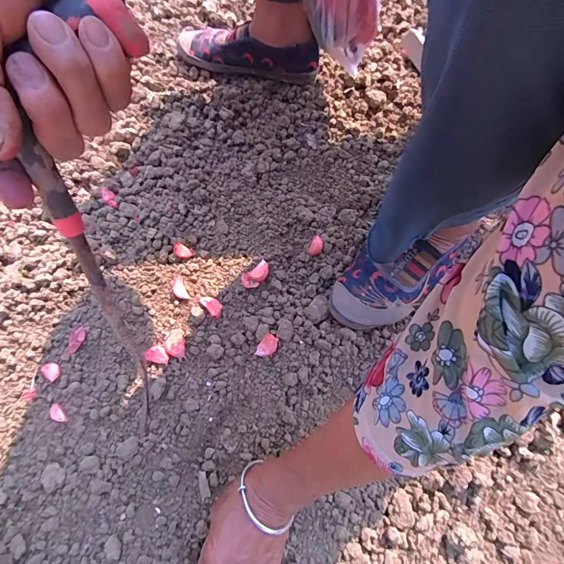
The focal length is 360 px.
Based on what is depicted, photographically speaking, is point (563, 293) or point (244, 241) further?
point (244, 241)

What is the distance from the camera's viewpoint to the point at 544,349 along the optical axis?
154 mm

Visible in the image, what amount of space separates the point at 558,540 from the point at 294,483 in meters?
0.353

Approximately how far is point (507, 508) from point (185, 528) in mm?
364

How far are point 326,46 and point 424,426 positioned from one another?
1.639ft

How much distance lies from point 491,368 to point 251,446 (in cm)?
30.8

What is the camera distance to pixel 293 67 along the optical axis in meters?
0.566

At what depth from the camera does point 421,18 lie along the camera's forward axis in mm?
661

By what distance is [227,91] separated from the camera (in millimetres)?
588

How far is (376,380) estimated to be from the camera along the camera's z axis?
0.812 feet

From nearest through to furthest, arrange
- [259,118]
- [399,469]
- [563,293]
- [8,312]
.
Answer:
[563,293]
[399,469]
[8,312]
[259,118]

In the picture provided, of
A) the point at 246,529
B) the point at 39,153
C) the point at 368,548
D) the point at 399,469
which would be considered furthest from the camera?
the point at 368,548

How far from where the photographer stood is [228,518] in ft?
1.078

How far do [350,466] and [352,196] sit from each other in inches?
15.12

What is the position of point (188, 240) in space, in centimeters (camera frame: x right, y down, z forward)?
(-13.1, -5.9, 50.7)

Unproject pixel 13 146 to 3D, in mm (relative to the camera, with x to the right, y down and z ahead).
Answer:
(-125, -63, 168)

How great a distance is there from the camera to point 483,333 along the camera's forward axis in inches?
6.47

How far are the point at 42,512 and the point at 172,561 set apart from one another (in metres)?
0.152

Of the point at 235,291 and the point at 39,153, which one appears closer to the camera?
the point at 39,153

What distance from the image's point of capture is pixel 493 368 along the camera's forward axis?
16.9 cm

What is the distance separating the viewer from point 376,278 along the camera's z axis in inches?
17.57

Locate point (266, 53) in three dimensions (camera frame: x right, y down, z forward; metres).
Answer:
(-0.023, -0.350, 0.554)

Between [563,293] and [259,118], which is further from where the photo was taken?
[259,118]
